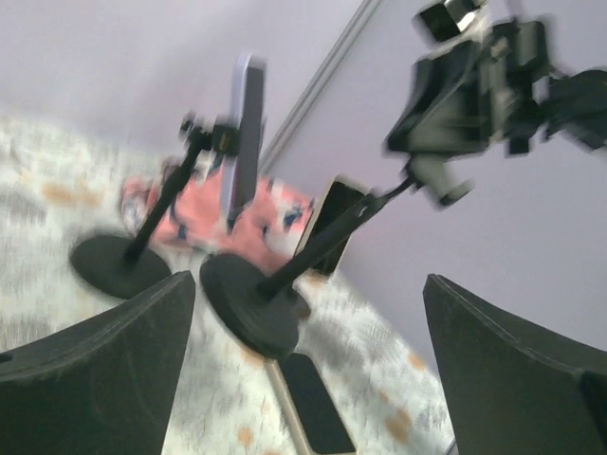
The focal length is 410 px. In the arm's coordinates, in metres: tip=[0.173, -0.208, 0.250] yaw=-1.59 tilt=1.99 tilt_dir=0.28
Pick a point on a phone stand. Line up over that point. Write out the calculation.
Phone stand: pixel (116, 263)
Where the gripper would land: below the image
Gap right in the image ≈ -0.116 m
Gap up in the image ≈ 0.264 m
Image right, in the arm's axes = (cos(yaw), sin(yaw)) = (cos(-1.59), sin(-1.59)) = (-0.019, -1.000)
Image up, in the arm's axes = (-sin(yaw), cos(yaw)) = (1.000, -0.019)
Move = gap right * image right + gap up * image up = -0.116 * (-0.019, -1.000) + 0.264 * (1.000, -0.019) = (0.266, 0.111) m
New position = tip + move = (0.173, -0.208) + (0.266, 0.111) = (0.439, -0.097) m
Distance to move = sqrt(0.266^2 + 0.111^2) = 0.288 m
Lined up before the move (within 0.02 m)? 0.288 >= 0.02, so no
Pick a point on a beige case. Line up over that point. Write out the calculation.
Beige case: pixel (286, 403)
Where the gripper would land: below the image
Gap right in the image ≈ 0.116 m
Gap up in the image ≈ 0.209 m
Image right, in the arm's axes = (cos(yaw), sin(yaw)) = (cos(-1.59), sin(-1.59)) = (-0.019, -1.000)
Image up, in the arm's axes = (-sin(yaw), cos(yaw)) = (1.000, -0.019)
Move = gap right * image right + gap up * image up = 0.116 * (-0.019, -1.000) + 0.209 * (1.000, -0.019) = (0.207, -0.120) m
New position = tip + move = (0.173, -0.208) + (0.207, -0.120) = (0.380, -0.328) m
Distance to move = sqrt(0.207^2 + (-0.120)^2) = 0.239 m
Lined up before the move (within 0.02 m)? 0.239 >= 0.02, so no
